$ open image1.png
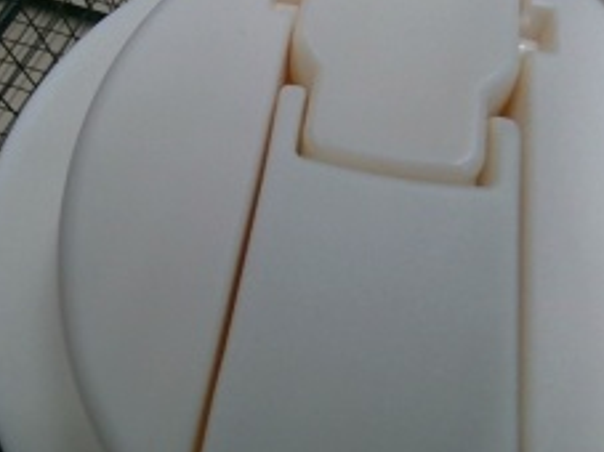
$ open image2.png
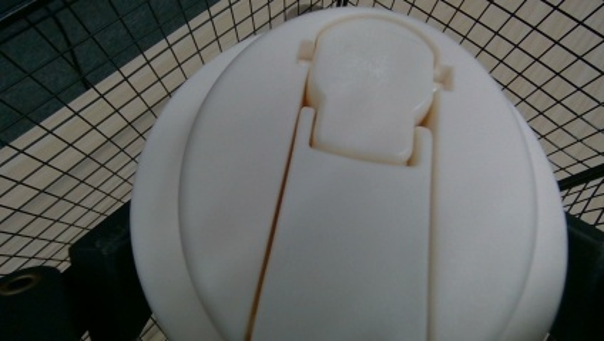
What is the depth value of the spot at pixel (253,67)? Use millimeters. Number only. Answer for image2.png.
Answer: 73
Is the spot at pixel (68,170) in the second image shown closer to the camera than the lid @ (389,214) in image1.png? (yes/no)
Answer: No.
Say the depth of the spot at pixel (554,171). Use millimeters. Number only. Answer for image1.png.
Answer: 63
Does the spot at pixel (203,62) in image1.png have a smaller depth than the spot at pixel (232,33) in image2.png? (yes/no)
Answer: Yes.
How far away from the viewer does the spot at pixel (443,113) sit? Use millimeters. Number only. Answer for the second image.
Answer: 68
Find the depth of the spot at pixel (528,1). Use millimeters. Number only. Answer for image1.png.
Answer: 73
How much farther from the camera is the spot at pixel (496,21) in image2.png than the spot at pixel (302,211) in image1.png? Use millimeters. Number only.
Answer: 261
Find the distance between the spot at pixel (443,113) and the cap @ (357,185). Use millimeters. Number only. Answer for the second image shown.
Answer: 27
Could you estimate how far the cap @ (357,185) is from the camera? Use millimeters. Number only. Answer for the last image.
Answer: 60
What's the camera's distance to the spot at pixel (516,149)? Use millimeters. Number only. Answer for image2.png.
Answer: 65
